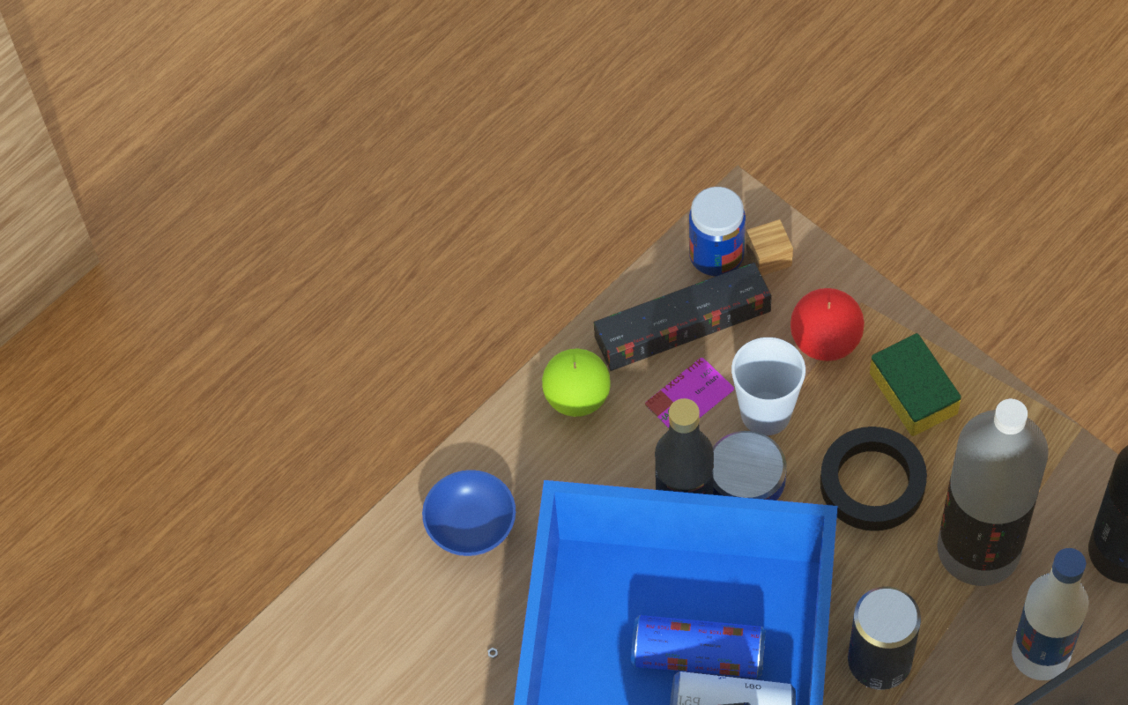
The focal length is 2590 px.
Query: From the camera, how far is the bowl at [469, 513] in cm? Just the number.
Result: 277
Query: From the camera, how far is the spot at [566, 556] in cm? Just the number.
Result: 274
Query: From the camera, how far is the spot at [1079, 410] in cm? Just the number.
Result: 365
